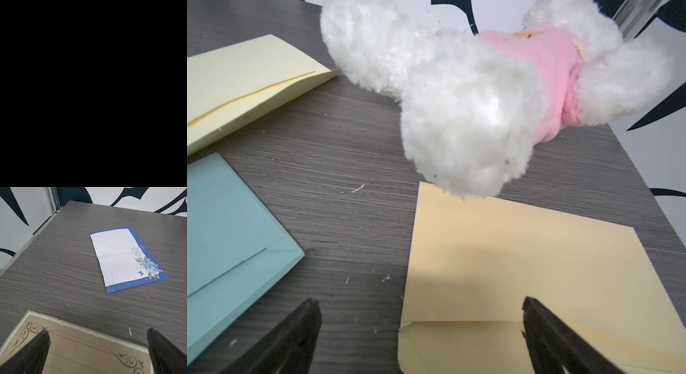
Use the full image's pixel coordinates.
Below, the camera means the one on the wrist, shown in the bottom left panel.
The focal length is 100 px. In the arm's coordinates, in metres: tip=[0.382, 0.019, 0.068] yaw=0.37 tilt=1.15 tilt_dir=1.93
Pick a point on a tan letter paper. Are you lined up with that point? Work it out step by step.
Tan letter paper: at (82, 354)
Where the gripper would land if it went straight down: (95, 344)
Error right in the picture ≈ -0.017 m
Error up in the picture ≈ -0.010 m
Picture right, in the arm's axes = (cos(yaw), sin(yaw)) = (cos(0.37), sin(0.37)) = (0.932, 0.362)
Picture up, in the arm's axes = (-sin(yaw), cos(yaw)) = (-0.362, 0.932)
Move = error right · picture right + error up · picture up = -0.017 · (0.932, 0.362) + (-0.010) · (-0.362, 0.932) = (-0.012, -0.015) m
Goal = tip + move = (0.382, 0.019) + (-0.012, -0.015) = (0.370, 0.004) m
Distance to move = √((-0.012)² + (-0.015)²) = 0.019 m
Lined up (within 0.02 m)? 0.019 < 0.02, so yes
